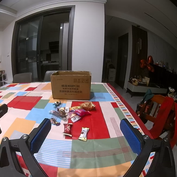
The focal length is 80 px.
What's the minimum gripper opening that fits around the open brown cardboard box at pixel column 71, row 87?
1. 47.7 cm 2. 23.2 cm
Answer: 2
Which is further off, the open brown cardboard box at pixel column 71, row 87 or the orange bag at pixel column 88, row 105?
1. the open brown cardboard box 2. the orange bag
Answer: 1
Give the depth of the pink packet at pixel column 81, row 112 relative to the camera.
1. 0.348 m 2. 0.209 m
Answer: 1
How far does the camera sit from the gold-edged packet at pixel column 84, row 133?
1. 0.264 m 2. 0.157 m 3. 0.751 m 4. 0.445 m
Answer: 1
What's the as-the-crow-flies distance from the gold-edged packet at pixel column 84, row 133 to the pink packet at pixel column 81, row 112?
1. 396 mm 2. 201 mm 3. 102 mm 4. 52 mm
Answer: 3
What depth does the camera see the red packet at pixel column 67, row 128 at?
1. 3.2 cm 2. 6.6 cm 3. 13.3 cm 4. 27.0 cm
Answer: 4
